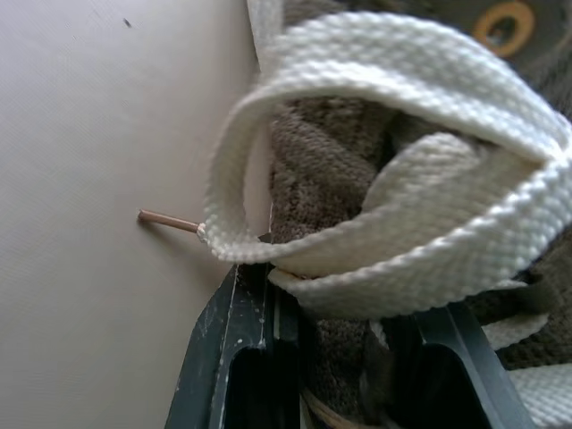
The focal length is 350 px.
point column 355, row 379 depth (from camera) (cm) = 7.3
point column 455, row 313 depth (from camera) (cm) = 6.2
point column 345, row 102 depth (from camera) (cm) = 6.6
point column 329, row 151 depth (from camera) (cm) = 7.0
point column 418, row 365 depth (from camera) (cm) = 6.1
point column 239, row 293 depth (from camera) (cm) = 6.7
